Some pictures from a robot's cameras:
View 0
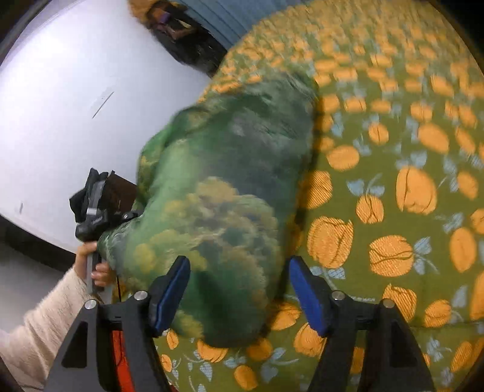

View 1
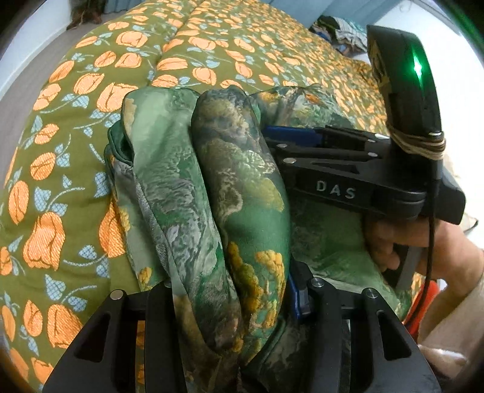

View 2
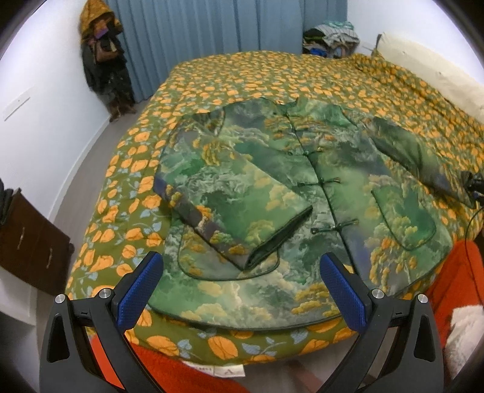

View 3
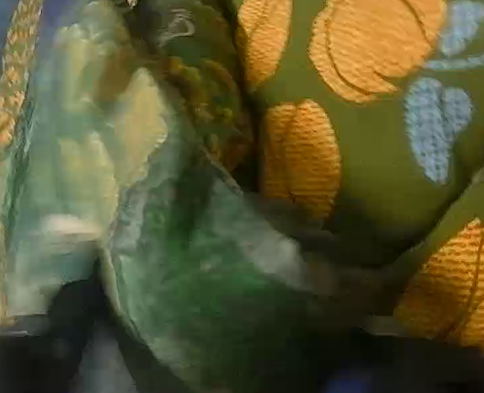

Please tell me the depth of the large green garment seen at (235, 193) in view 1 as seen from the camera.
Around 0.077 m.
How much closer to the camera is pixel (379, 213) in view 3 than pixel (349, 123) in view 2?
0.321 m.
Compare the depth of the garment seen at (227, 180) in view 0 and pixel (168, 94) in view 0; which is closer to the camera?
The garment seen at (227, 180) in view 0.
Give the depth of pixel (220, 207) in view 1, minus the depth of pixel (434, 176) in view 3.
-0.023 m.
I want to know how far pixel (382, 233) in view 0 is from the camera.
Around 0.119 m.
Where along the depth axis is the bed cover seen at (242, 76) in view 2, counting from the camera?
Around 0.833 m.
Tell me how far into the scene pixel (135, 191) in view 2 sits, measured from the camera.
Around 0.394 m.
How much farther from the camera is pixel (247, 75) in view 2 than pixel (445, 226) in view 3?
0.737 m.
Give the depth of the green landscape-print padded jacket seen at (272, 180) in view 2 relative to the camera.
Around 0.306 m.
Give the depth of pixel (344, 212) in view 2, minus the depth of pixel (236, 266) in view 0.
0.129 m.
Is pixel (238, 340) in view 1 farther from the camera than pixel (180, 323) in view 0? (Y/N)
N.
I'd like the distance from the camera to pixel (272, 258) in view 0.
Around 0.148 m.
